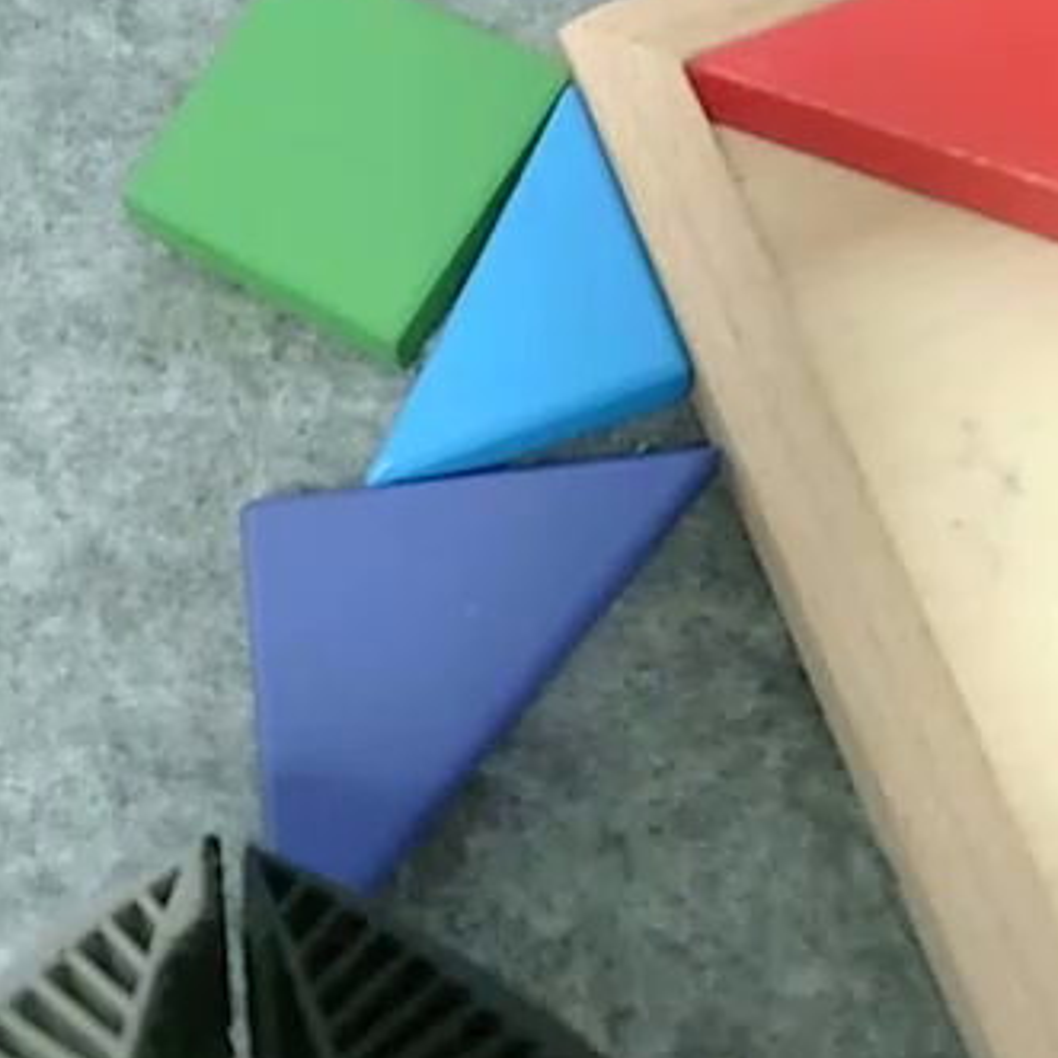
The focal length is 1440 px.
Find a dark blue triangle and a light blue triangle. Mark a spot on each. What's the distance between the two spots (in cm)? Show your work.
Dark blue triangle: pixel (410, 653), depth ~ 13.8 cm
Light blue triangle: pixel (554, 298), depth ~ 14.4 cm
Difference in the image plane ~ 3.8 cm
Depth difference = 14.4 - 13.8 = 0.6 cm
Distance = sqrt(difference in the image plane**2 + depth difference**2) = sqrt(3.8**2 + 0.6**2) = 3.8 cm
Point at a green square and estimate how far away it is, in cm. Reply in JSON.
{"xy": [346, 142], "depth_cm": 15.0}
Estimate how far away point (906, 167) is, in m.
0.146
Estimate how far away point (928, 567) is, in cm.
13.9
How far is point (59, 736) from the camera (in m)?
0.150
